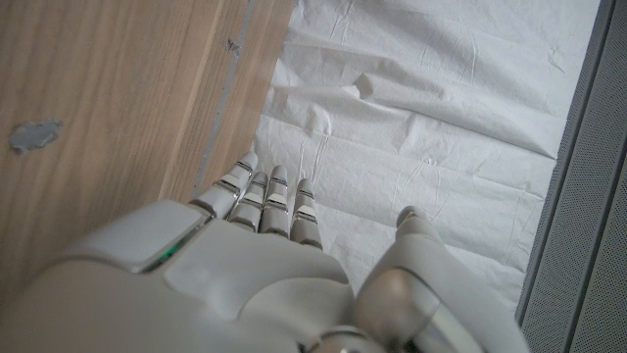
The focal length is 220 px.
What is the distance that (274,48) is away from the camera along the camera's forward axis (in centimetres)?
52.7

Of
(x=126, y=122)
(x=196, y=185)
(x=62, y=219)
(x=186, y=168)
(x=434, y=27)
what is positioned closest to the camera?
(x=62, y=219)

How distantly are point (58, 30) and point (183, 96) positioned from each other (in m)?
0.12

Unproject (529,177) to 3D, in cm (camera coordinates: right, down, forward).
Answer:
(61.5, -1.6, 62.7)

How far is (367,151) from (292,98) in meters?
0.25

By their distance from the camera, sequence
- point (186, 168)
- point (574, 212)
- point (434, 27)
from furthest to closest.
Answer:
point (574, 212)
point (434, 27)
point (186, 168)

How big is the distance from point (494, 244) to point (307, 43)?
74.3cm

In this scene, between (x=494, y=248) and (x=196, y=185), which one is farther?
(x=494, y=248)

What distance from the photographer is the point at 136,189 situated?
0.19 metres

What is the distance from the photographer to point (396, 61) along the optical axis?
59.4cm

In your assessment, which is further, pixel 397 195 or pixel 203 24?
pixel 397 195

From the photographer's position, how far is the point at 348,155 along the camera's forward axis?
0.60 meters

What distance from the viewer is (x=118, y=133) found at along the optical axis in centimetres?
15.7

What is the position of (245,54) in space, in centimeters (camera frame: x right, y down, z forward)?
(-11.3, -19.1, 34.8)

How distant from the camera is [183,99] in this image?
8.74 inches

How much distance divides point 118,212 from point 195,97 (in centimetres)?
13.1

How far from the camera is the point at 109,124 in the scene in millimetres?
148

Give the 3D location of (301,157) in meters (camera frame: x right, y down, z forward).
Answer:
(-0.040, -0.066, 0.586)

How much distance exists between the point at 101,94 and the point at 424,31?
2.363 feet

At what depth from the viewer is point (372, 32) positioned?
616mm

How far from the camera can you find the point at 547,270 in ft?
3.65

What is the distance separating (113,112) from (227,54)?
7.11 inches
